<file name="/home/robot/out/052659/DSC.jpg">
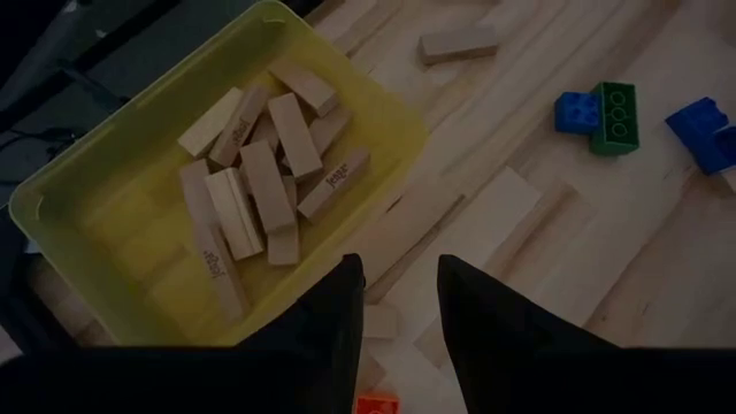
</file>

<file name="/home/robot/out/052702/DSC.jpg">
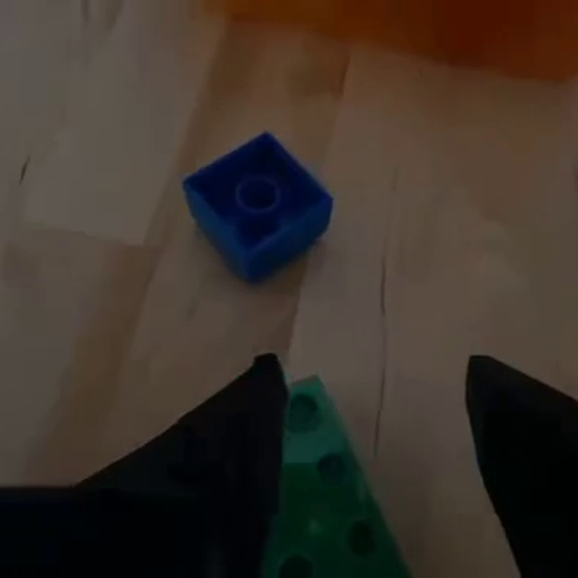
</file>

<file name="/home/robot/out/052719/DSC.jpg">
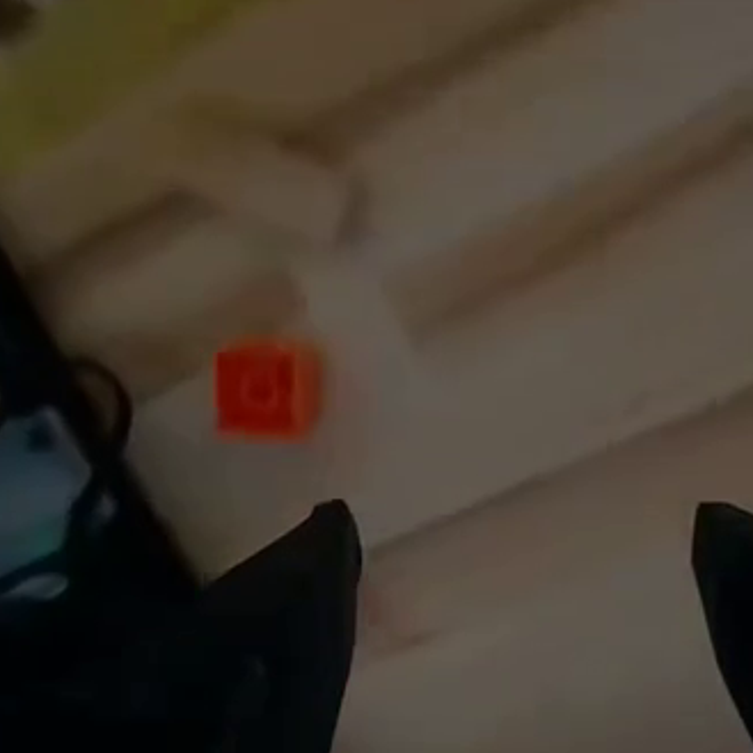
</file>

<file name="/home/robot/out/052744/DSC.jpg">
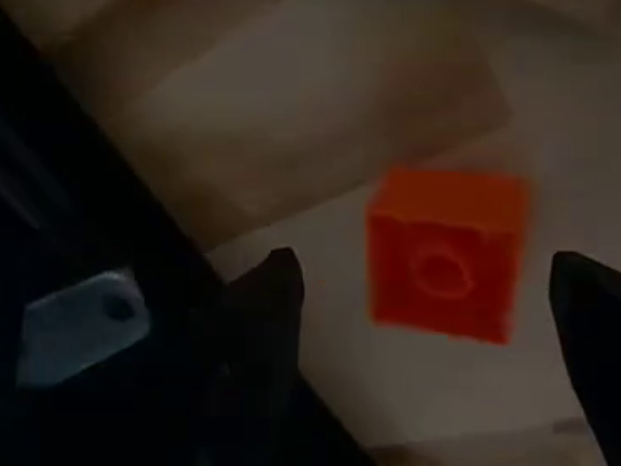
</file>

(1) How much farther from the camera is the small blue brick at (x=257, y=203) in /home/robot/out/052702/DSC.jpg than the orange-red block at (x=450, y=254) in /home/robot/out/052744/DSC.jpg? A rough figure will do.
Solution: 2 inches
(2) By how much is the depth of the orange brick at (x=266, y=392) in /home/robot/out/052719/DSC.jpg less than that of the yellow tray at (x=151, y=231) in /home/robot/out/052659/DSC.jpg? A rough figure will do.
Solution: 2 inches
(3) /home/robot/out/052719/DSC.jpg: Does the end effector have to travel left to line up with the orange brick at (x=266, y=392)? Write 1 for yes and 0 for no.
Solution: 1
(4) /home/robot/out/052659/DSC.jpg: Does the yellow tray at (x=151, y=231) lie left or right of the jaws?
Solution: left
